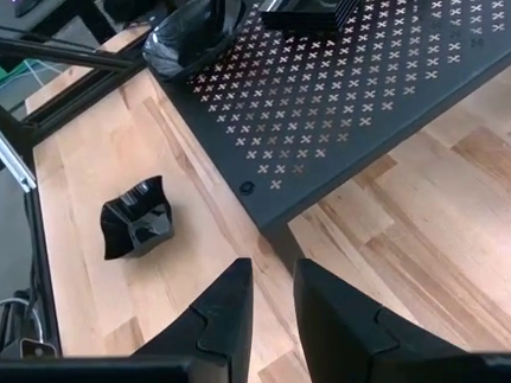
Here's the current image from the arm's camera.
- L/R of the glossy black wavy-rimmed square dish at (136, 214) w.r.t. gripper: left
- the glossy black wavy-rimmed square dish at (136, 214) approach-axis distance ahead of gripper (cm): 31.7
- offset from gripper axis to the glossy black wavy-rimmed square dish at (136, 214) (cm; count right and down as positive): [-13.1, 10.7]
